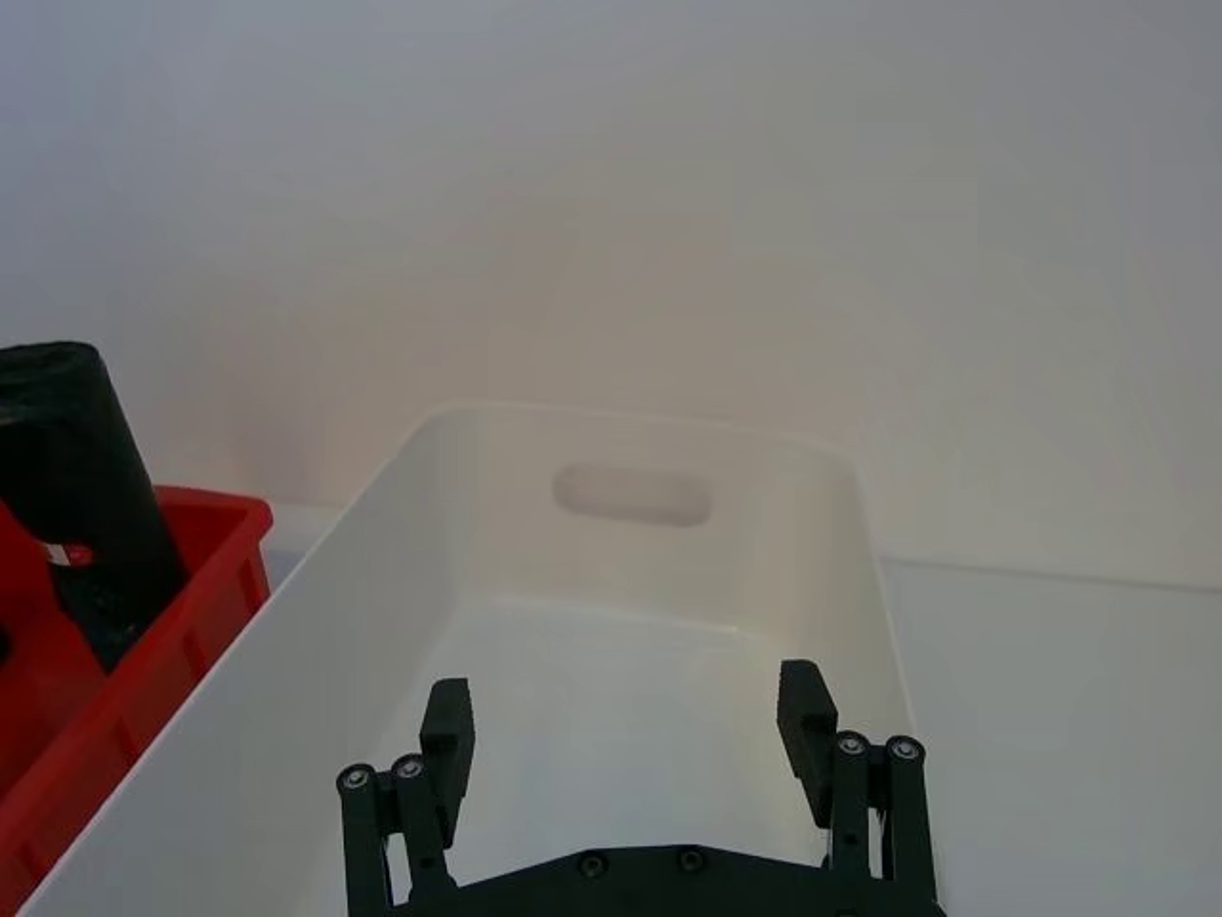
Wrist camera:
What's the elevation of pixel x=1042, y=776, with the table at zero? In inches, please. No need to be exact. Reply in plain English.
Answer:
Pixel x=1042, y=776 is 0 inches above the table.
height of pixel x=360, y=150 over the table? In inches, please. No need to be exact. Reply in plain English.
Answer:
Relative to the table, the height of pixel x=360, y=150 is 8 inches.
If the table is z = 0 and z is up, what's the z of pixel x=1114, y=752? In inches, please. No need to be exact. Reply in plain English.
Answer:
Relative to the table, the height of pixel x=1114, y=752 is 0 inches.
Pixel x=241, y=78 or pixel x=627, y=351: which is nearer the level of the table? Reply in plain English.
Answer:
Of pixel x=241, y=78 and pixel x=627, y=351, pixel x=627, y=351 is lower.
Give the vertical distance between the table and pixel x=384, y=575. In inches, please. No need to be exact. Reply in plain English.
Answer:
Relative to the table, the height of pixel x=384, y=575 is 3 inches.
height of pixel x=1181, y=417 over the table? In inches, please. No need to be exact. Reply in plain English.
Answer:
Relative to the table, the height of pixel x=1181, y=417 is 4 inches.
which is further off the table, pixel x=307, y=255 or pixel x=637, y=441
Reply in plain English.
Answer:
The one that's higher is pixel x=307, y=255.
